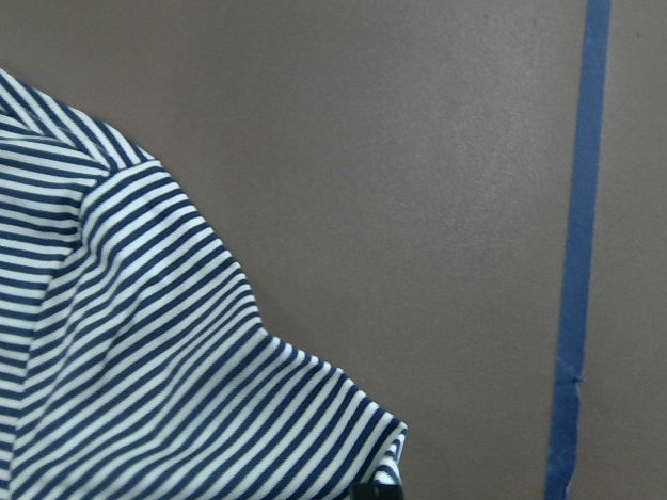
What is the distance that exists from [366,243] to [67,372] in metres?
0.12

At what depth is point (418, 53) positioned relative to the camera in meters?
0.21

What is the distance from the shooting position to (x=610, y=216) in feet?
0.64

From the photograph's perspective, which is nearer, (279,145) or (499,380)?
(499,380)

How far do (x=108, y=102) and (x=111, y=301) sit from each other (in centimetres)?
9.2

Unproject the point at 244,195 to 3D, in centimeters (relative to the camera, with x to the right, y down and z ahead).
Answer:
(-3.7, -2.3, 20.6)

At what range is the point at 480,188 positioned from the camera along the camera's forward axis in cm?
20.1

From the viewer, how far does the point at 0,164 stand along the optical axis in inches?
7.98

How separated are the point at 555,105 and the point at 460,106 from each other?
1.56 inches

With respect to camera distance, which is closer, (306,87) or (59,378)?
(59,378)

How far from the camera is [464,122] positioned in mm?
207

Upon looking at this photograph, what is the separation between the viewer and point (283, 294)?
0.20m

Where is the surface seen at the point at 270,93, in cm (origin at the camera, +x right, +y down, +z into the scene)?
(-2.7, -6.8, 21.5)

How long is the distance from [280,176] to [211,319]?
0.212ft

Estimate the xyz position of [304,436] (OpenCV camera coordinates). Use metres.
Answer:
(-0.010, 0.066, 0.175)

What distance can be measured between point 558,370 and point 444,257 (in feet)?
0.19

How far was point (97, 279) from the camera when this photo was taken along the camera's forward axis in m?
0.19

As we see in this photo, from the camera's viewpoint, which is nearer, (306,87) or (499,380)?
(499,380)

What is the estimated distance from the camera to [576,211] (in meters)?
0.20

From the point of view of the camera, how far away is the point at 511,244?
0.20 meters

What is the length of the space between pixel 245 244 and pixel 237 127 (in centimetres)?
5.2
